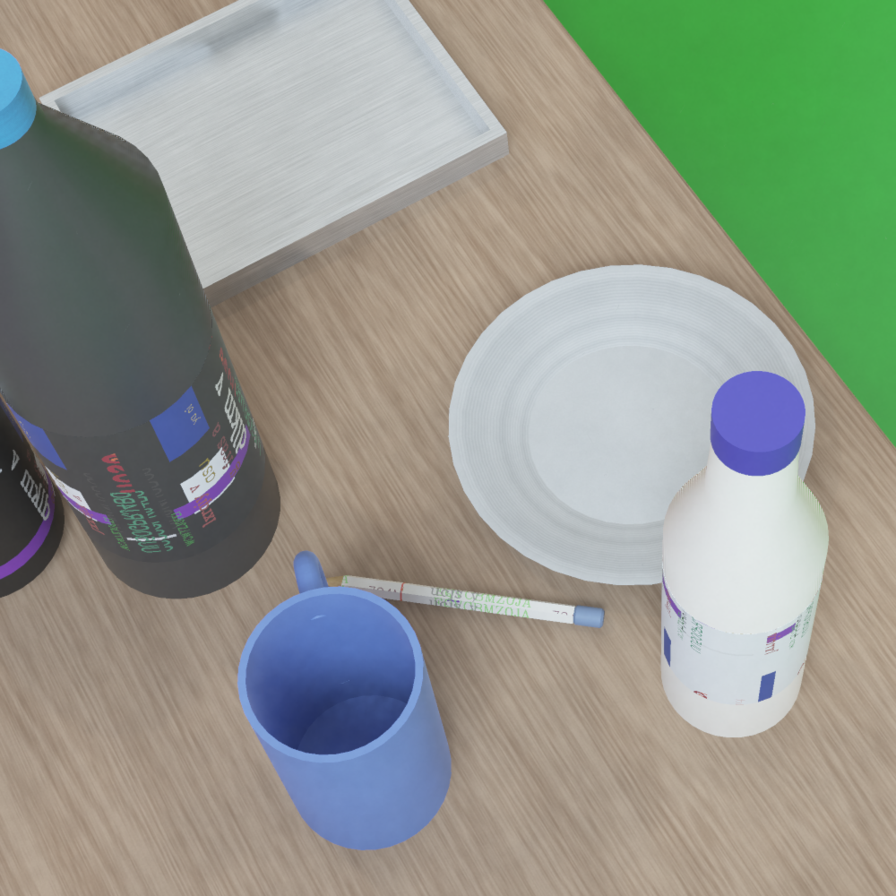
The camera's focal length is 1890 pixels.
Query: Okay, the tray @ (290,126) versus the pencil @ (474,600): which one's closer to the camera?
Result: the pencil
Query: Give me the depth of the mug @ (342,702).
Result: about 818 millimeters
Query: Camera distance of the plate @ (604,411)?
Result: about 873 millimeters
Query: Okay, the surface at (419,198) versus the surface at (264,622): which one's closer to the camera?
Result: the surface at (264,622)
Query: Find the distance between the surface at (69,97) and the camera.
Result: about 976 millimeters
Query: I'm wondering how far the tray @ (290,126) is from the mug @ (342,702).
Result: about 315 millimeters
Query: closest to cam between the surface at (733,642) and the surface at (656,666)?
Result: the surface at (733,642)
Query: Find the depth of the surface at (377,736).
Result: about 809 millimeters
